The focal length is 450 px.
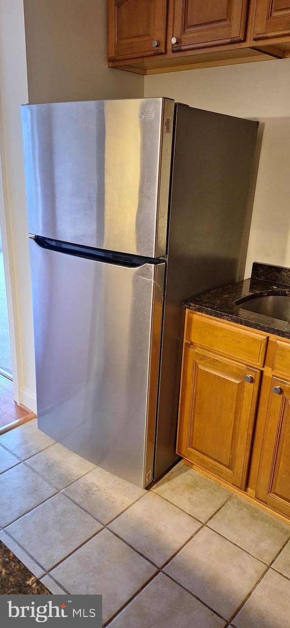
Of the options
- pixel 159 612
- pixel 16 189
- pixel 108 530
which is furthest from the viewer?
pixel 16 189

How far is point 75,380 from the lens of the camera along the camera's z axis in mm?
2045

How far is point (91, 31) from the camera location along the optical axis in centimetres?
206

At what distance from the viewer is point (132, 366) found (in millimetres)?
1802

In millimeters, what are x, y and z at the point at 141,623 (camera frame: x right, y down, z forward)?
(-11, 977, 1421)

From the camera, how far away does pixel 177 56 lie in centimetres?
189

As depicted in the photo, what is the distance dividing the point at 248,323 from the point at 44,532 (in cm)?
112

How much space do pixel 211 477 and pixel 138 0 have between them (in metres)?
2.12

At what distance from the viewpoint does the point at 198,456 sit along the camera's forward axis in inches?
78.7

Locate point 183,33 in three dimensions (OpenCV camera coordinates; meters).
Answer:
(0.16, -1.13, 1.81)

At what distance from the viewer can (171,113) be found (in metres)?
1.49

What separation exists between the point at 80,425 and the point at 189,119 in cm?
139

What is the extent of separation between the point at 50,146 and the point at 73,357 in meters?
0.89

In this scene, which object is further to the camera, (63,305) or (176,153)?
(63,305)

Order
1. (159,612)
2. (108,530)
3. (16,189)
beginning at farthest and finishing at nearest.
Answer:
(16,189)
(108,530)
(159,612)

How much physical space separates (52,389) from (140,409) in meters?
0.56

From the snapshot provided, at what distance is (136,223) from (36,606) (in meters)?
1.22

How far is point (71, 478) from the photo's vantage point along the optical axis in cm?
203

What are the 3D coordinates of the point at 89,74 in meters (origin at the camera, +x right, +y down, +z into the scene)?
(-0.26, -1.13, 2.13)

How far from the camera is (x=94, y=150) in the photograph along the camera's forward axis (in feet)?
5.41

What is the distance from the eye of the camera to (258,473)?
70.9 inches

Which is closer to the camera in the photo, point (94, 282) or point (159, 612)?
point (159, 612)

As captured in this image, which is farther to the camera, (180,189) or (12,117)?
(12,117)
